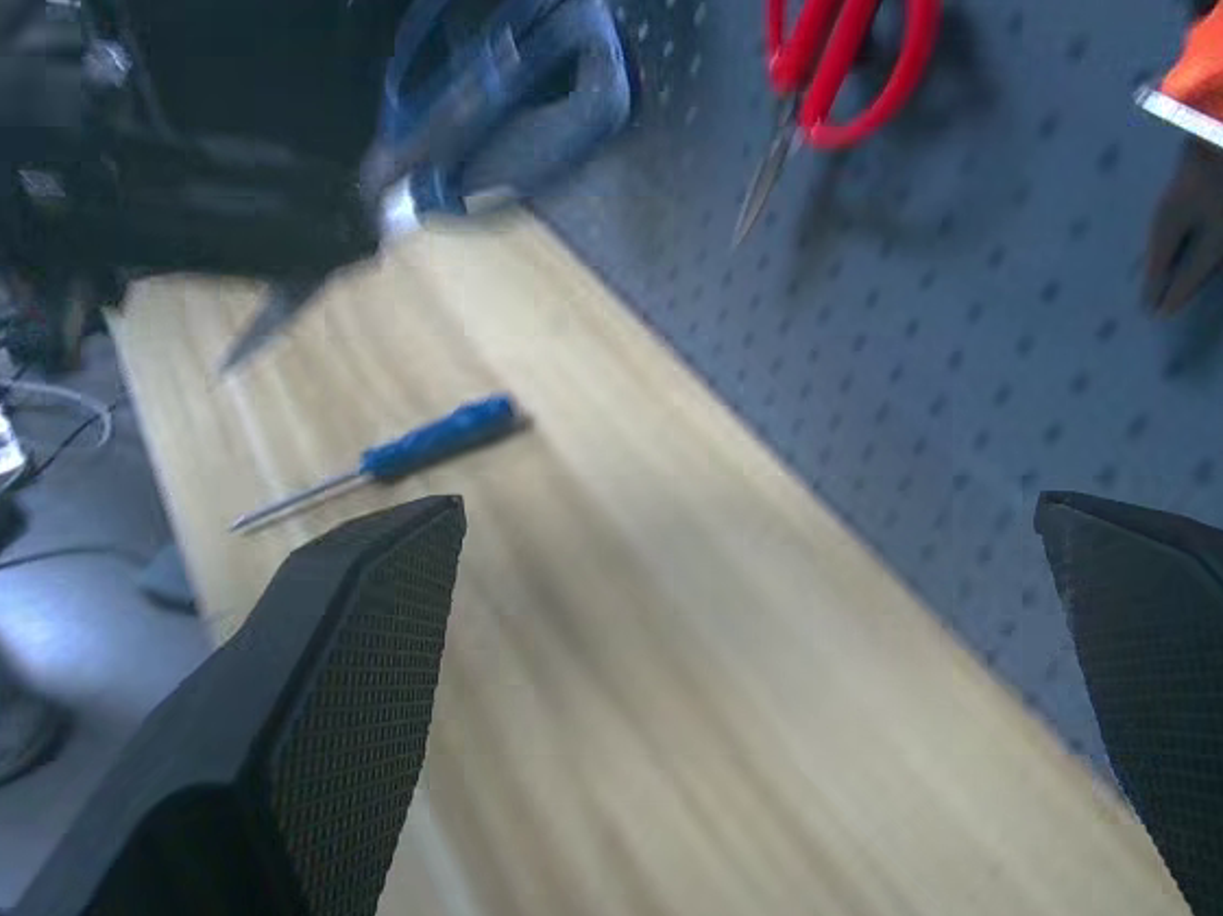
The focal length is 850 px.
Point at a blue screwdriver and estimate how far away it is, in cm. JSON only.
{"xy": [478, 424], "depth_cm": 43.5}
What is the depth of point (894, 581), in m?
0.386
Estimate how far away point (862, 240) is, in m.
0.335
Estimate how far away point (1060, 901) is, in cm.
29.0
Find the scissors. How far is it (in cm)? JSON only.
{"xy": [812, 59], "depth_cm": 29.8}
